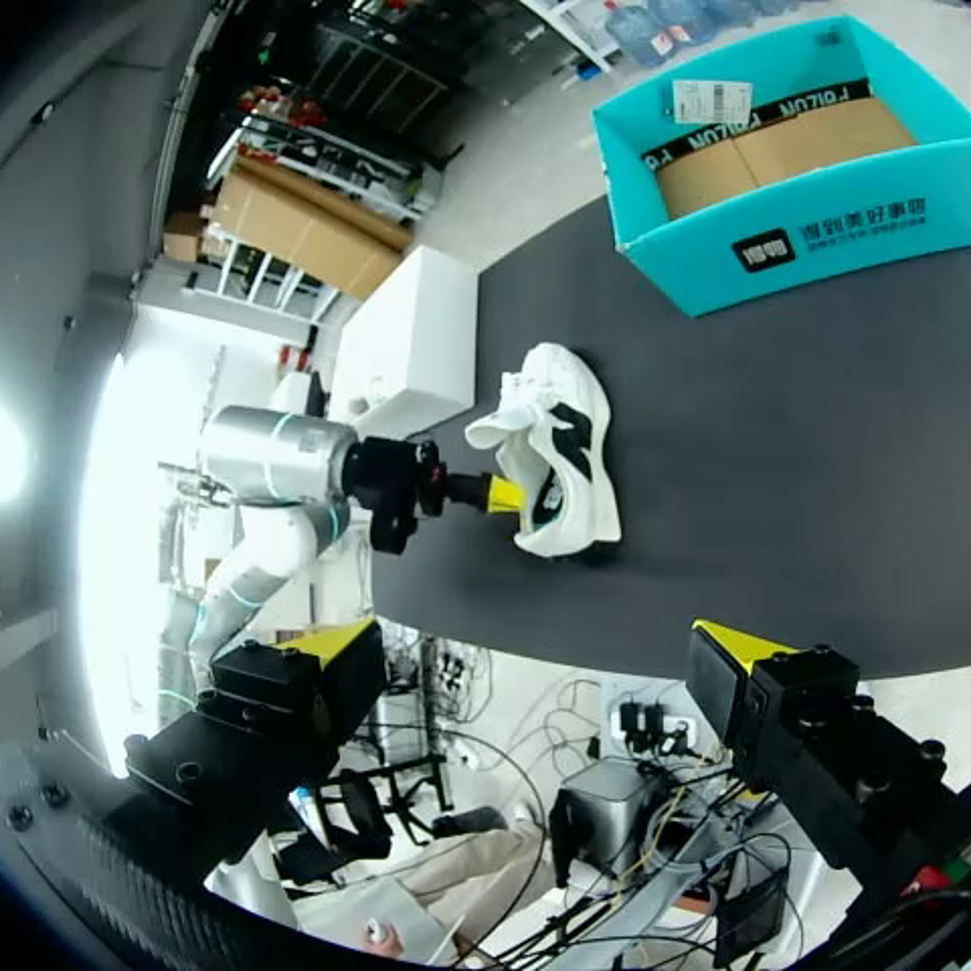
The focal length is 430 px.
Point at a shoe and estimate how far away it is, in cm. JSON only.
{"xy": [547, 425], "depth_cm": 46.9}
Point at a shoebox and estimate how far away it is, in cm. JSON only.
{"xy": [800, 152], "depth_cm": 35.3}
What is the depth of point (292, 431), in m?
0.400
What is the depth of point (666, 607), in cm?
44.4
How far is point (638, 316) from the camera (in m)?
0.522
